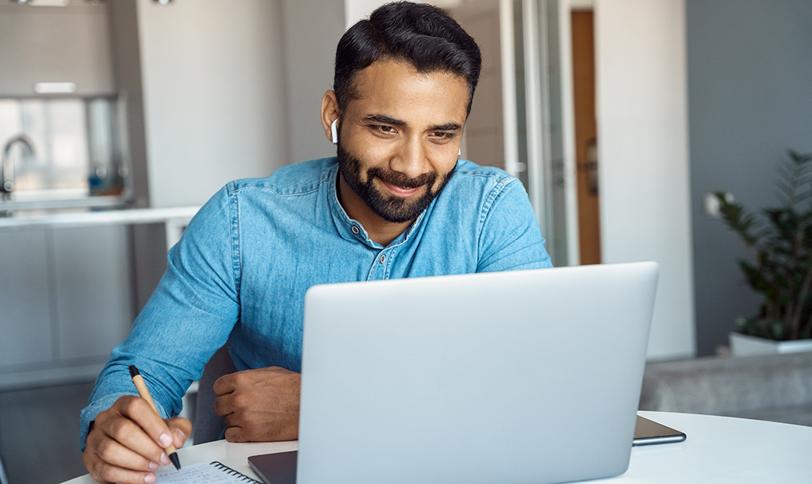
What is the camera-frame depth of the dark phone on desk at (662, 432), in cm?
104.8
